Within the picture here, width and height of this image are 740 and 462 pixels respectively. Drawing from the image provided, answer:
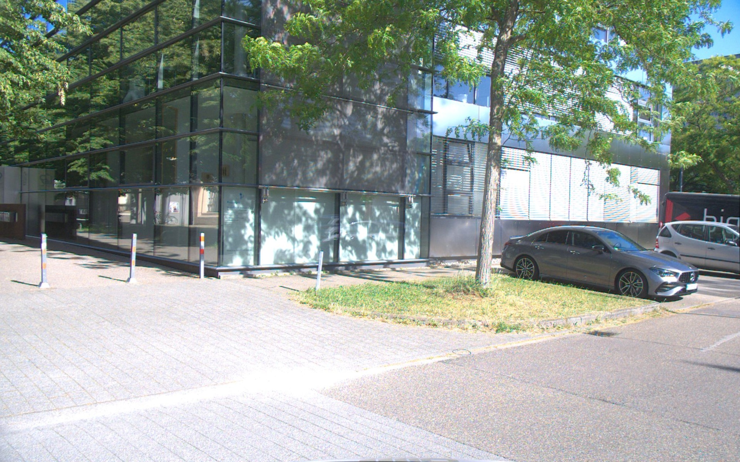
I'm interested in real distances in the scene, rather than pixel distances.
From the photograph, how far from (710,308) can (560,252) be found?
3.44 metres

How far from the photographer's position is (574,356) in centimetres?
771

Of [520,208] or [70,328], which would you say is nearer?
[70,328]

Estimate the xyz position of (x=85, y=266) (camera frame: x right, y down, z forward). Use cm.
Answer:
(-681, 87, 1457)

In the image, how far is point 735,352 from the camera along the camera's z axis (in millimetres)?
8114

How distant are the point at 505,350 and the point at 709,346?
2976mm

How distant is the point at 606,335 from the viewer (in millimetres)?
9351

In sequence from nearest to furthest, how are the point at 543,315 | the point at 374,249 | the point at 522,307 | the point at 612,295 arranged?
the point at 543,315 → the point at 522,307 → the point at 612,295 → the point at 374,249

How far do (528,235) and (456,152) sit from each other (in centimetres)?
416

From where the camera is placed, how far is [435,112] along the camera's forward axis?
17.0 metres

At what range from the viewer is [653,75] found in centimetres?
1466

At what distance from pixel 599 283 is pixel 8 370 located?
38.6 feet

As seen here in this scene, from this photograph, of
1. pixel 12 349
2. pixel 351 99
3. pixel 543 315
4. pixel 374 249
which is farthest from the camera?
pixel 374 249

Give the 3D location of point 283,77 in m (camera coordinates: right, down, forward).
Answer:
(-1.76, -2.73, 11.90)

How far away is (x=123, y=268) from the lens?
14355mm

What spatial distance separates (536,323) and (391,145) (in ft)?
23.7

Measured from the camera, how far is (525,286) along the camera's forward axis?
43.8ft

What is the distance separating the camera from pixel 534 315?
1009 centimetres

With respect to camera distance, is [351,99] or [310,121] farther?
[351,99]

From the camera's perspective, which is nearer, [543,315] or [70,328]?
[70,328]

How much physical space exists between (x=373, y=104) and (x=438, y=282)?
15.6 feet

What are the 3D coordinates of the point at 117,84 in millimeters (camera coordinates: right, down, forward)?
(-13432, -7107, 32364)

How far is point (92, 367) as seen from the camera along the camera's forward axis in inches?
246
